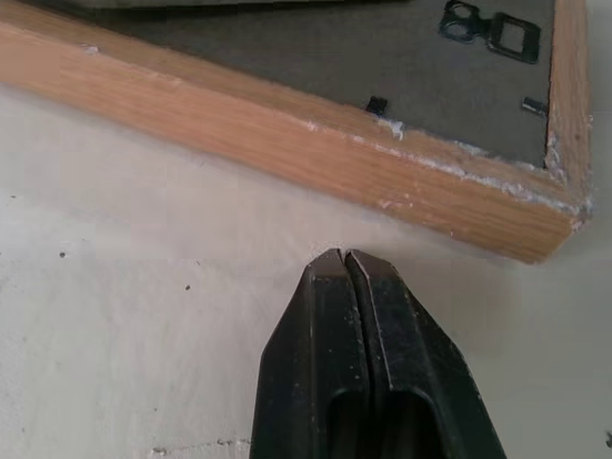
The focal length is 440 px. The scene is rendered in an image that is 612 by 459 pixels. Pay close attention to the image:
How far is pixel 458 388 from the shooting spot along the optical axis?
0.198 ft

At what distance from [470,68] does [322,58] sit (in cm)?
3.6

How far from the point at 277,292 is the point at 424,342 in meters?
0.043

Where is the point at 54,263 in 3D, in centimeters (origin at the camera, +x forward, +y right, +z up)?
(10.0, -5.8, -0.8)

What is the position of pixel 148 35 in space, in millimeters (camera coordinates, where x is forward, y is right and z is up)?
(101, -36, 45)

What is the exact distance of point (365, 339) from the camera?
0.218 ft

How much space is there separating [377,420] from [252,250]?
0.179 ft

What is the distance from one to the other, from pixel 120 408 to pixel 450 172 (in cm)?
8.2

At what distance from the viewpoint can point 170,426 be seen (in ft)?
0.285

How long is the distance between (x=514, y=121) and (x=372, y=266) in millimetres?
46

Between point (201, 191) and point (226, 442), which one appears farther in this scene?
point (201, 191)

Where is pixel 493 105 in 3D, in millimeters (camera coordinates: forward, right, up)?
(99, 43, 28)

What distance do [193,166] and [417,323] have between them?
72mm

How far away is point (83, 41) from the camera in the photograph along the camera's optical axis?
94 millimetres

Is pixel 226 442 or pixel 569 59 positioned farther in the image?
pixel 569 59

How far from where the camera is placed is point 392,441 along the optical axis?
6.1 cm

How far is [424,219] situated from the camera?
0.328 ft

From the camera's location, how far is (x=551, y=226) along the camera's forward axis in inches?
3.50

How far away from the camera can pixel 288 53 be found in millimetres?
103

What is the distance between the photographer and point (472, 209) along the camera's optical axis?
0.093 metres
